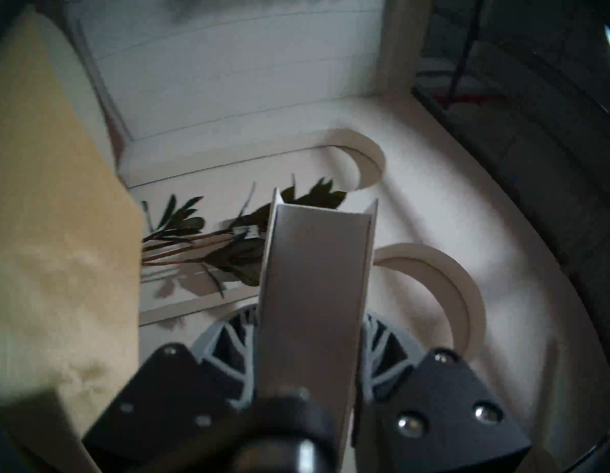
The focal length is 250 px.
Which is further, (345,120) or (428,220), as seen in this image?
(345,120)

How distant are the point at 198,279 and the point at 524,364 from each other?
190.4 centimetres

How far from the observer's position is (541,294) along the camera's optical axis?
135.7 cm

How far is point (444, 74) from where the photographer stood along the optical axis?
2.647 m

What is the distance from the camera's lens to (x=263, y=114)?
90.75 inches

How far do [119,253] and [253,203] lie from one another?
4.483 feet

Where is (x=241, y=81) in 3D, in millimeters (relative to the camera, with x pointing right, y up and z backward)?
(-570, 1393, -2131)

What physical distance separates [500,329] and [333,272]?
1.677 metres

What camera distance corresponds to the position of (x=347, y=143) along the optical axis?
7.442ft

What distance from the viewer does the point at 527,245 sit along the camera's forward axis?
1548mm

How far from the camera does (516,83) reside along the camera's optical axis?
6.745 ft

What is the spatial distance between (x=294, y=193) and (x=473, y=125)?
2.771 metres

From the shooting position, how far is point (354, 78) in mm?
2364

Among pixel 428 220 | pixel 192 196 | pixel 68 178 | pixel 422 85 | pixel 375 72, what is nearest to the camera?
pixel 68 178

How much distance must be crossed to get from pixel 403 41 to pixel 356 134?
3.685ft

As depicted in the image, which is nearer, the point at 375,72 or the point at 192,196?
the point at 192,196

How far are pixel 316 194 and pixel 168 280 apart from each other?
96.9 cm

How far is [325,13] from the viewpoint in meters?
1.814

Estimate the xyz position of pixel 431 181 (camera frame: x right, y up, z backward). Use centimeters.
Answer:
(96.1, 42.0, -182.9)

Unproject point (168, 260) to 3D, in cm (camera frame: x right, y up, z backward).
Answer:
(-80.0, -14.2, -142.4)

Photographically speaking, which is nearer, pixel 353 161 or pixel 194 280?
pixel 194 280

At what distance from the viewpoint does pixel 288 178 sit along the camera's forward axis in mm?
2072

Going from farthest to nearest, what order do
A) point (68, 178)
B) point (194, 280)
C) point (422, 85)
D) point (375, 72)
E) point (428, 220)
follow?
1. point (422, 85)
2. point (375, 72)
3. point (428, 220)
4. point (194, 280)
5. point (68, 178)
